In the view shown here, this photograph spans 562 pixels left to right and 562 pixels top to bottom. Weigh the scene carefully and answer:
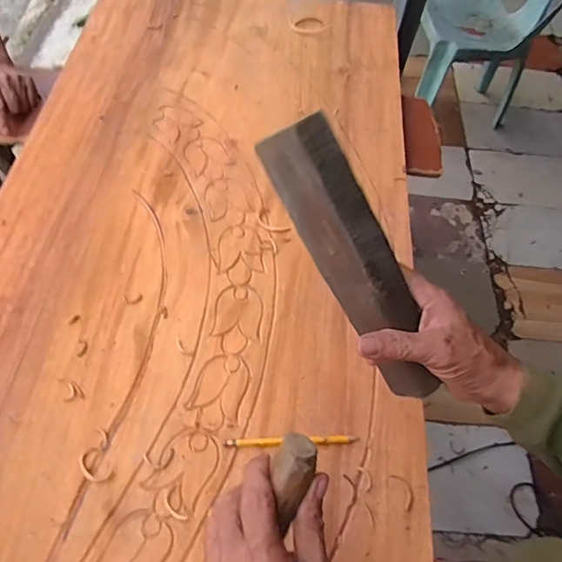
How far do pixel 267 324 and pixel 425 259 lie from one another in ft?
4.514

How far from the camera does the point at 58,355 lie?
1.905 ft

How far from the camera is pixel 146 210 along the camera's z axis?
697 mm

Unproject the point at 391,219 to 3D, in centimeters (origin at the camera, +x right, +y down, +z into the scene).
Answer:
(16.0, -8.9, 70.6)

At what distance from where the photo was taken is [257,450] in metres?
0.527

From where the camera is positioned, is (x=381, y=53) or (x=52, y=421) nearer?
(x=52, y=421)

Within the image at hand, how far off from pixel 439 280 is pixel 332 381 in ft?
4.495

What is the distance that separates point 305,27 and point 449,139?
1.436 metres

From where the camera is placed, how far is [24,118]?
826mm

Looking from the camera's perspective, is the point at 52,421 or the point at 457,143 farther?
the point at 457,143

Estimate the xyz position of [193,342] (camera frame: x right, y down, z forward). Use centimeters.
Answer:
(-10.7, 7.5, 59.7)

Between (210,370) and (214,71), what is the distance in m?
0.550

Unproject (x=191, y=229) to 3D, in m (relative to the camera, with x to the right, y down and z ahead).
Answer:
(-0.125, -0.073, 0.685)

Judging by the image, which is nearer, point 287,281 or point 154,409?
point 154,409

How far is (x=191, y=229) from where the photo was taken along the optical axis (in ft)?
2.248

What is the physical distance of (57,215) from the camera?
68.7 centimetres

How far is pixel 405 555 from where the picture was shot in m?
0.486

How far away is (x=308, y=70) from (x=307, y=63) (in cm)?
2.0

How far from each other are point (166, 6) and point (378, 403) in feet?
2.804

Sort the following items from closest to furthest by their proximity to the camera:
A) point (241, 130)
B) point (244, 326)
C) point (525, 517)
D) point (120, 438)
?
point (120, 438) → point (244, 326) → point (241, 130) → point (525, 517)

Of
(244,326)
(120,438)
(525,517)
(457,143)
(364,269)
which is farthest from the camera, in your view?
(457,143)

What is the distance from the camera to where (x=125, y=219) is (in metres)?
0.686

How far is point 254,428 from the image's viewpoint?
1.796 feet
